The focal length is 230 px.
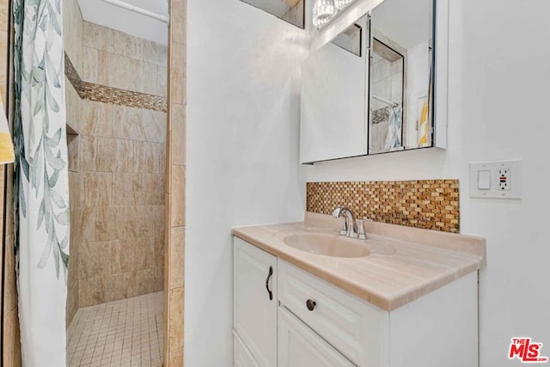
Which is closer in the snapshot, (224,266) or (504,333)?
(504,333)

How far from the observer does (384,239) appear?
1.08 metres

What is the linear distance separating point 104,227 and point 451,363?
102 inches

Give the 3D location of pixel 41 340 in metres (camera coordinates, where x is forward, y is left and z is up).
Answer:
(0.89, 0.89, -0.60)

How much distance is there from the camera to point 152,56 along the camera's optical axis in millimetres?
2412

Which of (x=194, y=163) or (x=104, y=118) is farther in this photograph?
(x=104, y=118)

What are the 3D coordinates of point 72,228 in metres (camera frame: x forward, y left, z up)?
(1.84, 1.60, -0.35)

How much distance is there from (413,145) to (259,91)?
2.96 feet

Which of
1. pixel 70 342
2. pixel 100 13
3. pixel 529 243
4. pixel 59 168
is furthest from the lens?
pixel 100 13

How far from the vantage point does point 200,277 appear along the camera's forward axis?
124cm

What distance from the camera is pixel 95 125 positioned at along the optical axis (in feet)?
7.02

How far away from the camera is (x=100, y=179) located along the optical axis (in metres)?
2.16

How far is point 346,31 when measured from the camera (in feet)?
4.24

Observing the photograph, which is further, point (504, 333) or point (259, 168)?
point (259, 168)

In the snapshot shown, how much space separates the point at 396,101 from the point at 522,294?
816 mm

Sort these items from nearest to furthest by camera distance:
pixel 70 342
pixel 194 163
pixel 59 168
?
pixel 59 168 < pixel 194 163 < pixel 70 342

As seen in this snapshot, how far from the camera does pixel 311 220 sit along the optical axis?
1.54 m

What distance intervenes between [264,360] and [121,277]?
74.8 inches

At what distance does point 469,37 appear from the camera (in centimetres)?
86

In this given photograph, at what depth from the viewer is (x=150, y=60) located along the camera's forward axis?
2408mm

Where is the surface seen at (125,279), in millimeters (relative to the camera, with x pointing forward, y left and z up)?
(2252, 1451, -932)

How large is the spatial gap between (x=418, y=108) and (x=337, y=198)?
2.01 feet

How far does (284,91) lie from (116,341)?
2.07 meters
